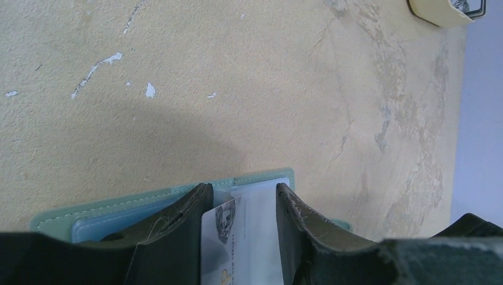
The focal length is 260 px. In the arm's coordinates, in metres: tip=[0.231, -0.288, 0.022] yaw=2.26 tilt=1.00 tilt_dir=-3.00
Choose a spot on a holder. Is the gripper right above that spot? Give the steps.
Holder: pixel (89, 217)
Going straight down, the gripper lands at: (224, 183)
Error right in the picture ≈ -0.074 m
Error up in the picture ≈ -0.008 m
Picture right, in the arm's axes = (cos(yaw), sin(yaw)) = (cos(2.26), sin(2.26)) = (-0.636, 0.772)
Picture up, in the arm's axes = (-sin(yaw), cos(yaw)) = (-0.772, -0.636)
Move = error right × picture right + error up × picture up = -0.074 × (-0.636, 0.772) + (-0.008) × (-0.772, -0.636) = (0.053, -0.052) m
Target = tip + move = (0.231, -0.288) + (0.053, -0.052) = (0.284, -0.340) m
Length of the move = √(0.053² + (-0.052)²) = 0.074 m
Lined up (within 0.02 m)? 0.074 ≥ 0.02, so no
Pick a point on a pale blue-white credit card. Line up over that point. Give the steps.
Pale blue-white credit card: pixel (249, 237)
Going straight down, the gripper lands at: (224, 183)
Error right in the picture ≈ 0.016 m
Error up in the picture ≈ -0.038 m
Picture right, in the arm's axes = (cos(yaw), sin(yaw)) = (cos(2.26), sin(2.26)) = (-0.636, 0.772)
Picture up, in the arm's axes = (-sin(yaw), cos(yaw)) = (-0.772, -0.636)
Move = error right × picture right + error up × picture up = 0.016 × (-0.636, 0.772) + (-0.038) × (-0.772, -0.636) = (0.019, 0.037) m
Target = tip + move = (0.231, -0.288) + (0.019, 0.037) = (0.250, -0.251) m
Length of the move = √(0.019² + 0.037²) = 0.042 m
Lined up to begin with (within 0.02 m)? 0.042 ≥ 0.02, so no
